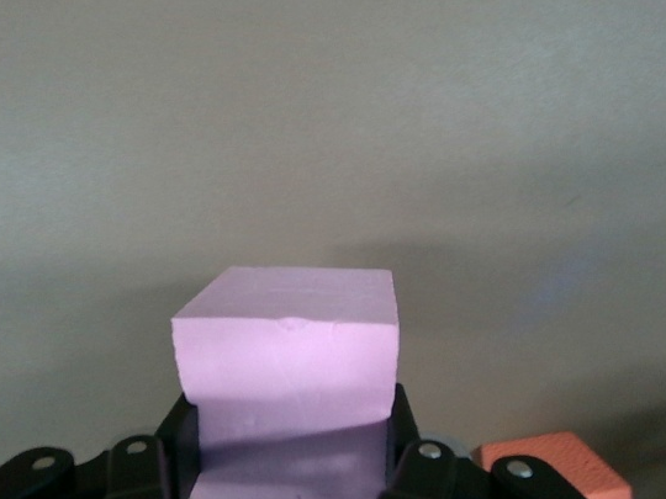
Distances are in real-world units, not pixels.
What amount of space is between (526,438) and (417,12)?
0.898 feet

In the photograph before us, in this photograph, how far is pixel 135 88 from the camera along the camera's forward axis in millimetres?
265

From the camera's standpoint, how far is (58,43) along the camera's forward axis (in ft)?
0.849

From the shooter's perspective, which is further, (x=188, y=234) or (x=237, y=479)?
(x=188, y=234)

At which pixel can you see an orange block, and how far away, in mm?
(581, 465), 287 mm

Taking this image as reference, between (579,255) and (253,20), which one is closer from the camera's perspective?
(253,20)

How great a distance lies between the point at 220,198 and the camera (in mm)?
278

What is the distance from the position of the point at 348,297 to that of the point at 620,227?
0.755 ft

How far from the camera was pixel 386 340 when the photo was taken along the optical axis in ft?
0.418

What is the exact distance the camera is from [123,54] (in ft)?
0.860

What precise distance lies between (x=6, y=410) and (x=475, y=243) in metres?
0.303

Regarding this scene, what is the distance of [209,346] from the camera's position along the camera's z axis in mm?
132

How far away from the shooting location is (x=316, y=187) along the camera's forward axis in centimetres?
28.1

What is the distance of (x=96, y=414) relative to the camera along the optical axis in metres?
0.291

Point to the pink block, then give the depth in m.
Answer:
(287, 364), 0.131 m

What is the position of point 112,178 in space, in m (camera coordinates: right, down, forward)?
(-0.127, -0.041, 0.272)

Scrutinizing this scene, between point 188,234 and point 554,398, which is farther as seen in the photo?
point 554,398

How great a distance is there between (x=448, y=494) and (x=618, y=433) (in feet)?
0.930

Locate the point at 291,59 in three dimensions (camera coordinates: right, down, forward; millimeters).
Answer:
(-24, -108, 269)
